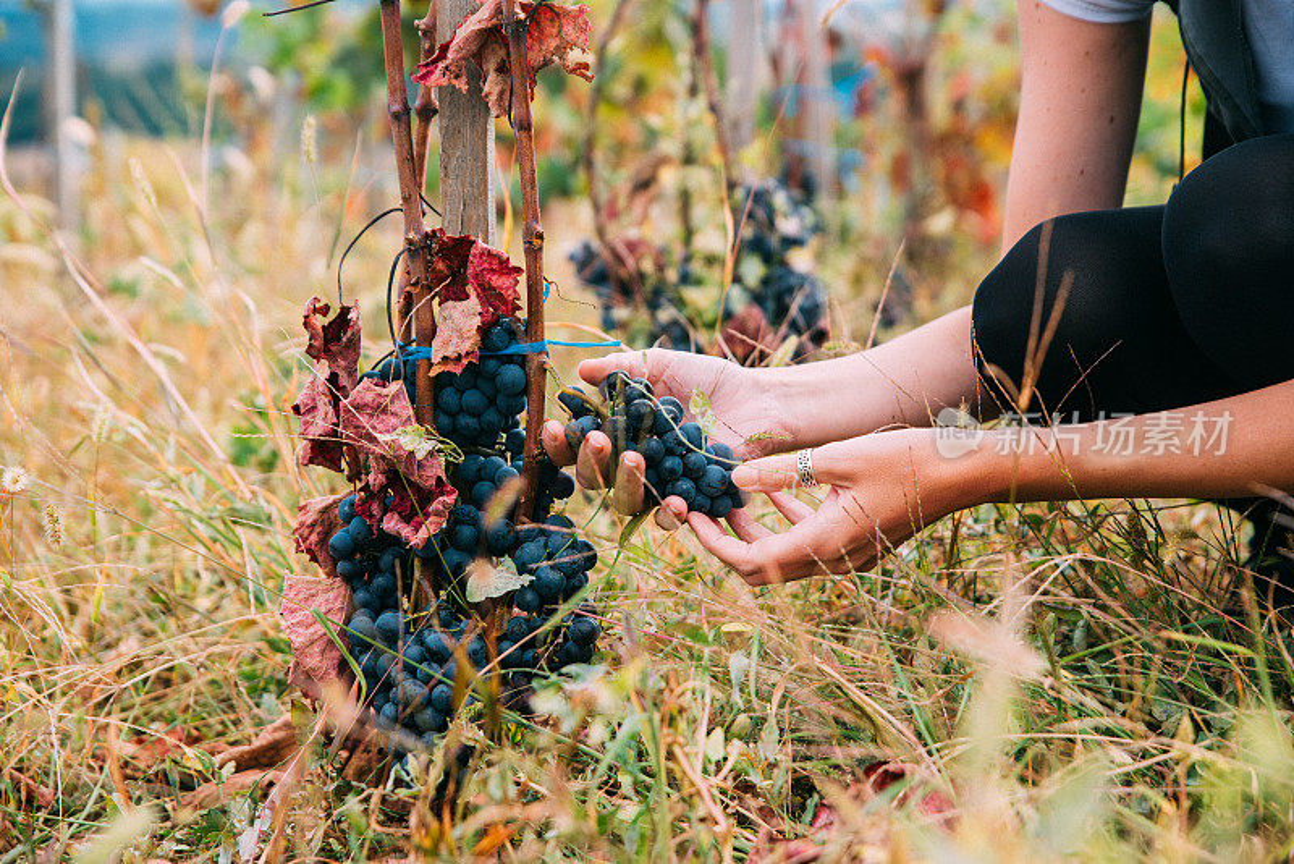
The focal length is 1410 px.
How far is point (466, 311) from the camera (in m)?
0.84
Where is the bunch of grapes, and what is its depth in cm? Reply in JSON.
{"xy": [471, 533], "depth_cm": 86.6}
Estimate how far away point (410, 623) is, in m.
0.89
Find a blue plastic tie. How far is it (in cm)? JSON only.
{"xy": [511, 348], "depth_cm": 86.0}
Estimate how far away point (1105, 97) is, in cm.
105.4
